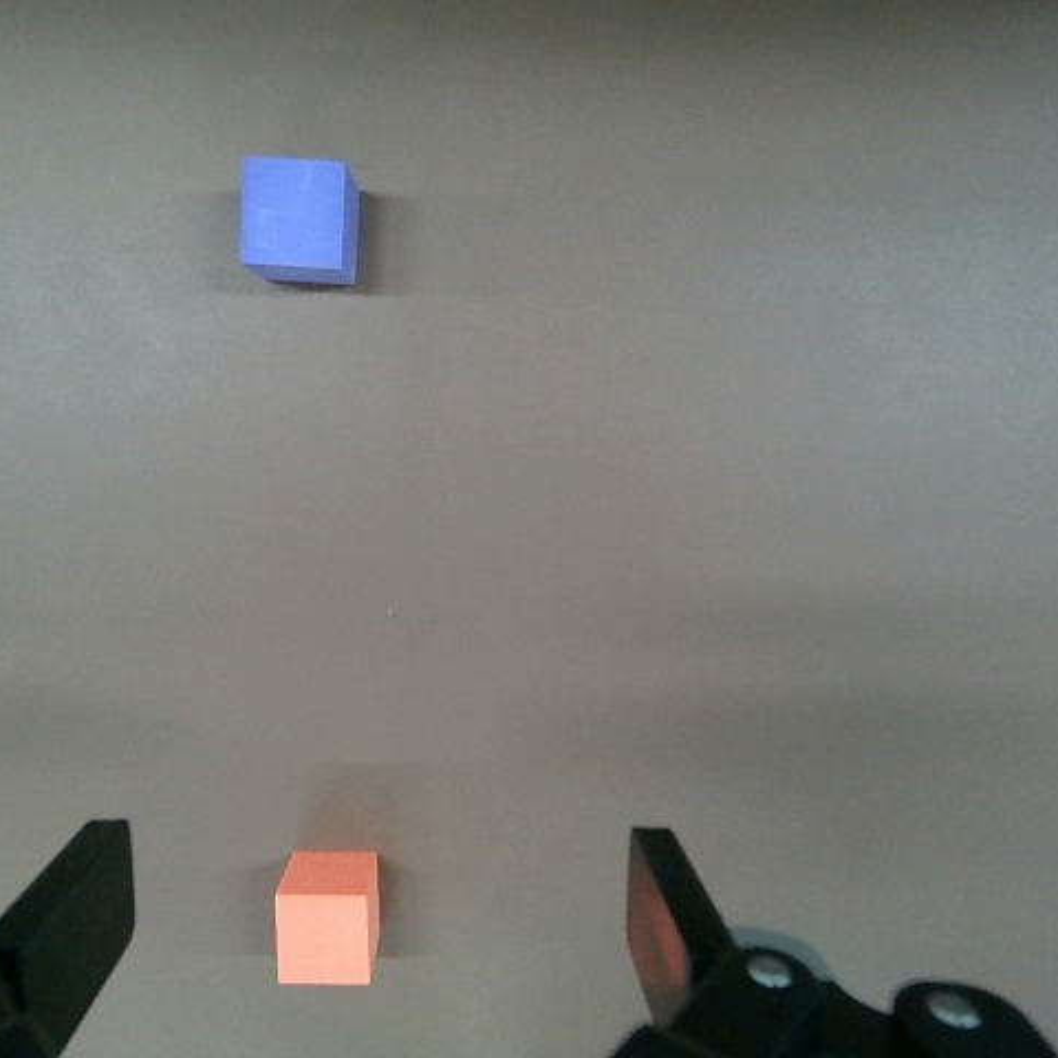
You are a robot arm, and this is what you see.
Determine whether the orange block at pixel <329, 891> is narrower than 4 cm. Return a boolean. False
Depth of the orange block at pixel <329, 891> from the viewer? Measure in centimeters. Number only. 55.2
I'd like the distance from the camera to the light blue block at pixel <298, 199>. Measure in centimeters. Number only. 48.5
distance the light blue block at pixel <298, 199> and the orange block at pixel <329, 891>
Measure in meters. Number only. 0.429
